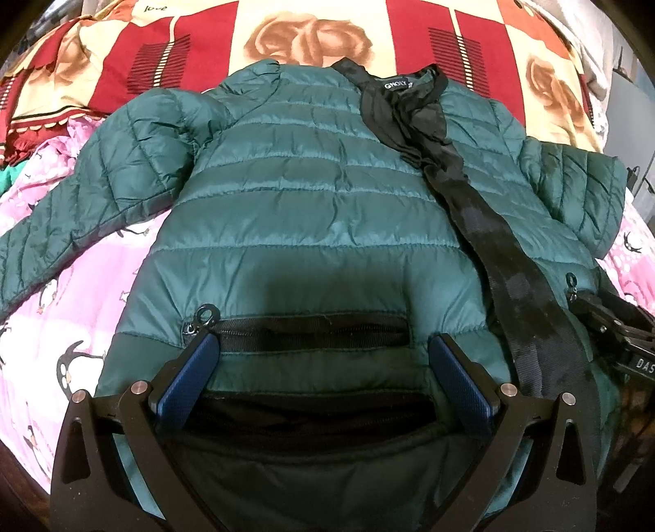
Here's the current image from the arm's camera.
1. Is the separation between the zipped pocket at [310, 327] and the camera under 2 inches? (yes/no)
No.
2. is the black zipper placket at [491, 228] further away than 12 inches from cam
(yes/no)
No.
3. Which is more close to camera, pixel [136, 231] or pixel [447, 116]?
Pixel [136, 231].
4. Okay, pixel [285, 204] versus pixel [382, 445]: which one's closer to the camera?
Pixel [382, 445].
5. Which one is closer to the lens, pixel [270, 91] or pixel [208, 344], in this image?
Pixel [208, 344].
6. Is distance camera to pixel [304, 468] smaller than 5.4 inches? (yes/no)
Yes.
